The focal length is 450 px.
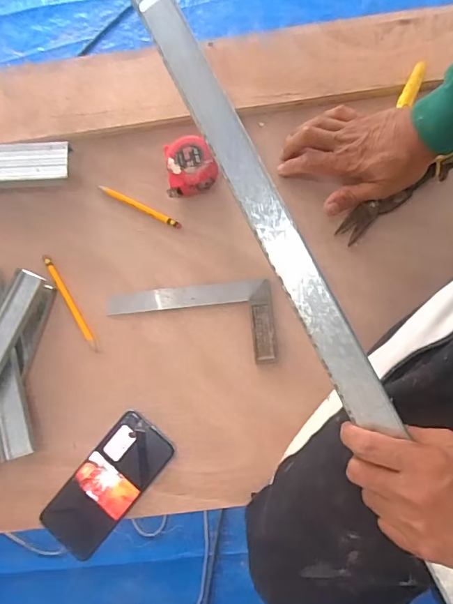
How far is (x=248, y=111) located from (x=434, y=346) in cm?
36.8

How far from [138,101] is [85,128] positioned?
77 mm

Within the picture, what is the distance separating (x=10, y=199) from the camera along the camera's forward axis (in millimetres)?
567

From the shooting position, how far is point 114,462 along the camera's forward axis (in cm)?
50.1

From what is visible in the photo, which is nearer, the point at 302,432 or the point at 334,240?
the point at 302,432

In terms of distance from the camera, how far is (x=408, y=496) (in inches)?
13.47

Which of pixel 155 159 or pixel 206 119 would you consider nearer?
pixel 206 119

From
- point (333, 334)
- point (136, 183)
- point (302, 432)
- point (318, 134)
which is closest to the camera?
point (333, 334)

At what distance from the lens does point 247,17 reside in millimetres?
1384

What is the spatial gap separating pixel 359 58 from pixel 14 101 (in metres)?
0.451

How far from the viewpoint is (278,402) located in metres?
0.511

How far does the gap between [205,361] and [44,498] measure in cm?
23.5

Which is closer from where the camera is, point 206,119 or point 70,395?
point 206,119

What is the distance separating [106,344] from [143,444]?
12.5 cm

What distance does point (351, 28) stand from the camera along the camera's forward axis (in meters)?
0.580

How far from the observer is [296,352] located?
0.520 meters

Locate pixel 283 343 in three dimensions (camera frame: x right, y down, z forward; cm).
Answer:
(6.8, 4.9, 52.4)

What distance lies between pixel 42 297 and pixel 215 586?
2.971 feet

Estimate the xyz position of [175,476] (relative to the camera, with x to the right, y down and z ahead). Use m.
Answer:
(-0.057, 0.197, 0.505)

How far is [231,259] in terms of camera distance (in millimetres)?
550

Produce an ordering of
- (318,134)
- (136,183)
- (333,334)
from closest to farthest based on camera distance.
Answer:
(333,334), (318,134), (136,183)

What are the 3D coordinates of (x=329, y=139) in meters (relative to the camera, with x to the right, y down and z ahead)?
(0.119, -0.188, 0.515)

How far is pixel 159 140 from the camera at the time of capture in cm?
58.0
